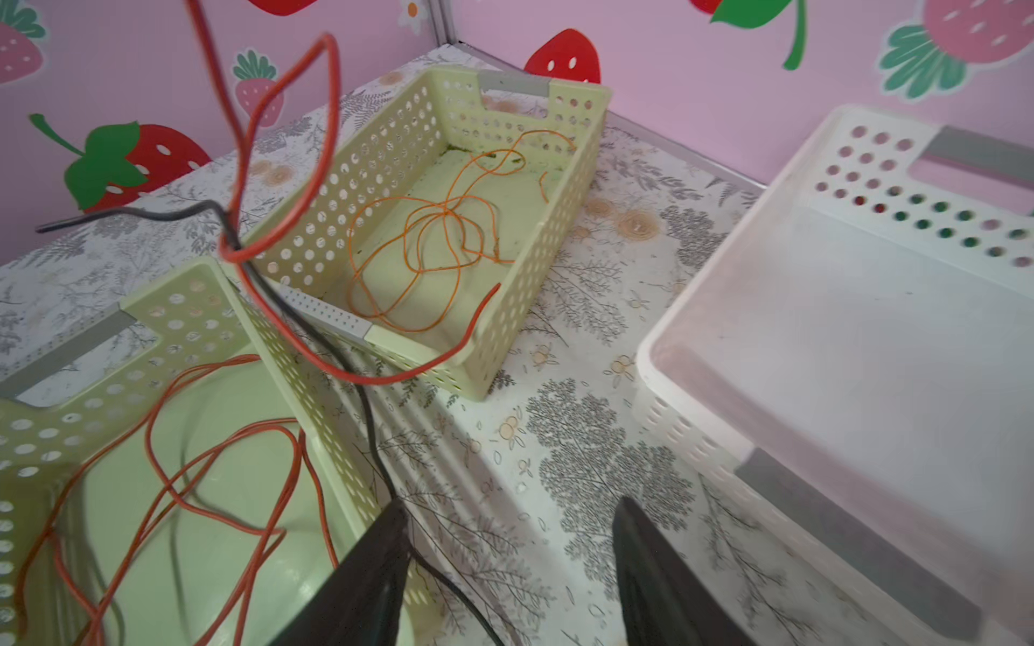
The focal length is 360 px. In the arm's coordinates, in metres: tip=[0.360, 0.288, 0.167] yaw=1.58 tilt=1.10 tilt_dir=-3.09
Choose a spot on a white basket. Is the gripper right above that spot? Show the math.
White basket: pixel (835, 364)
Spot straight below the gripper: (527, 565)
Offset right in the image: about 0.223 m
Offset up in the image: about 0.109 m
Image right, in the arm's axes = (cos(yaw), sin(yaw)) = (cos(1.58), sin(1.58)) = (-0.009, 1.000)
Image up, in the arm's axes = (-sin(yaw), cos(yaw)) = (-1.000, -0.009)
Move = offset right * image right + offset up * image up = 0.223 * (-0.009, 1.000) + 0.109 * (-1.000, -0.009) = (-0.111, 0.222) m
Goal = tip + move = (0.360, 0.288) + (-0.111, 0.222) = (0.249, 0.510) m
Distance to move = sqrt((-0.111)^2 + 0.222^2) = 0.248 m
Lined up (within 0.02 m)? 0.248 >= 0.02, so no
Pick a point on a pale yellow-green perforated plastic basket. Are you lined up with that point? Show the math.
Pale yellow-green perforated plastic basket: pixel (407, 153)
Spot straight below the gripper: (527, 565)
Offset right in the image: about -0.118 m
Offset up in the image: about 0.351 m
Image right, in the arm's axes = (cos(yaw), sin(yaw)) = (cos(1.58), sin(1.58)) = (-0.009, 1.000)
Image up, in the arm's axes = (-sin(yaw), cos(yaw)) = (-1.000, -0.009)
Move = offset right * image right + offset up * image up = -0.118 * (-0.009, 1.000) + 0.351 * (-1.000, -0.009) = (-0.350, -0.121) m
Goal = tip + move = (0.360, 0.288) + (-0.350, -0.121) = (0.010, 0.167) m
Distance to move = sqrt((-0.350)^2 + (-0.121)^2) = 0.370 m
Lined up (within 0.02 m)? 0.370 >= 0.02, so no
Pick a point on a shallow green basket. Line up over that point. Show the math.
Shallow green basket: pixel (188, 566)
Spot straight below the gripper: (527, 565)
Offset right in the image: about -0.218 m
Offset up in the image: about 0.001 m
Image right, in the arm's axes = (cos(yaw), sin(yaw)) = (cos(1.58), sin(1.58)) = (-0.009, 1.000)
Image up, in the arm's axes = (-sin(yaw), cos(yaw)) = (-1.000, -0.009)
Move = offset right * image right + offset up * image up = -0.218 * (-0.009, 1.000) + 0.001 * (-1.000, -0.009) = (0.001, -0.218) m
Goal = tip + move = (0.360, 0.288) + (0.001, -0.218) = (0.361, 0.070) m
Distance to move = sqrt(0.001^2 + (-0.218)^2) = 0.218 m
Lined up already (within 0.02 m)? 0.218 >= 0.02, so no
